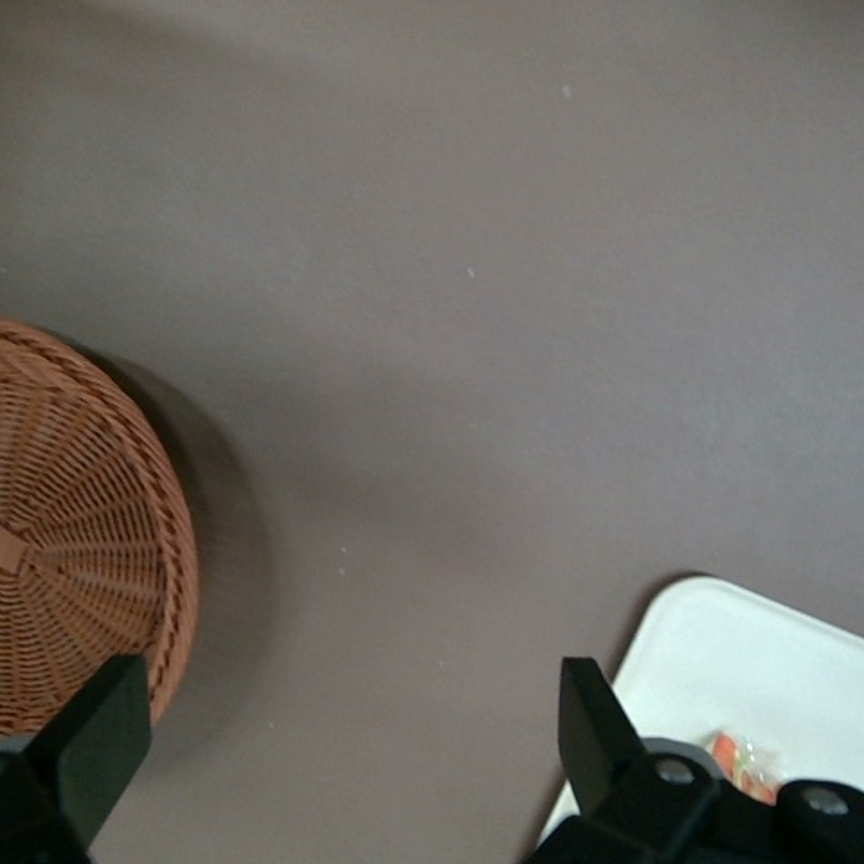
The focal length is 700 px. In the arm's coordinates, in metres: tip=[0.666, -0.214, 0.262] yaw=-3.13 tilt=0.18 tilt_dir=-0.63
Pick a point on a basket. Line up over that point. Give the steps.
Basket: pixel (13, 539)
Spot straight below the gripper: (452, 502)
Gap right in the picture ≈ -0.278 m
Gap up in the picture ≈ -0.023 m
Picture right, in the arm's axes = (cos(yaw), sin(yaw)) = (cos(-3.13), sin(-3.13)) = (-1.000, -0.012)
Picture up, in the arm's axes = (-sin(yaw), cos(yaw)) = (0.012, -1.000)
Move = gap right × picture right + gap up × picture up = -0.278 × (-1.000, -0.012) + (-0.023) × (0.012, -1.000) = (0.278, 0.026) m
New position = tip + move = (0.666, -0.214) + (0.278, 0.026) = (0.944, -0.188) m
Length of the move = √(0.278² + 0.026²) = 0.279 m
Lined up before moving (within 0.02 m)? 0.279 ≥ 0.02, so no
